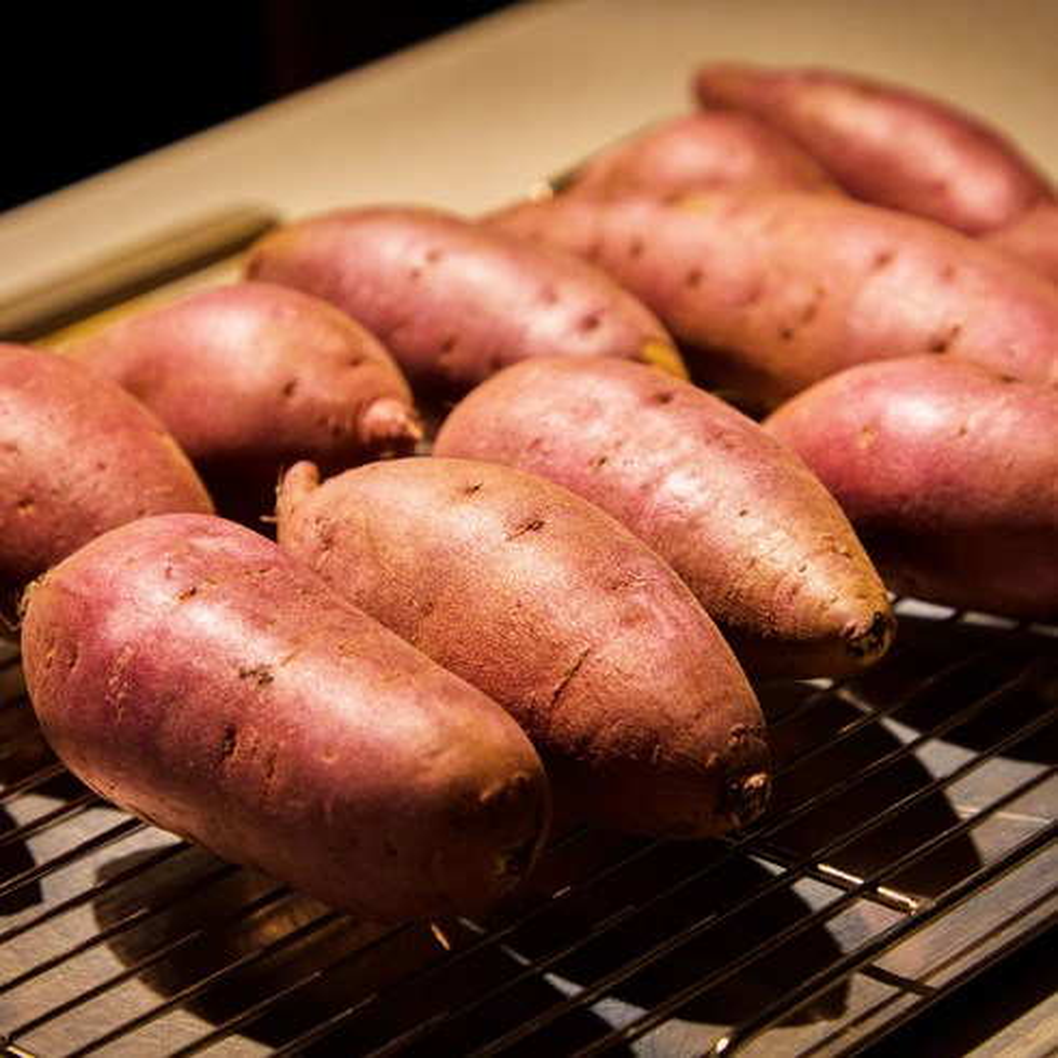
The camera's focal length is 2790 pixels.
Operator: Does point 974,480 lie farther from the camera than point 251,789? Return JSON.
Robot: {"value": true}
Operator: What distance is the dark blemish on sweet potato at 568,676 from the camera at, in cm? Return JSON.
Robot: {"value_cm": 66.3}
Operator: Does the gap between the lens and the sweet potato at 277,722 exceed 100 centimetres? Return JSON.
Robot: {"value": false}
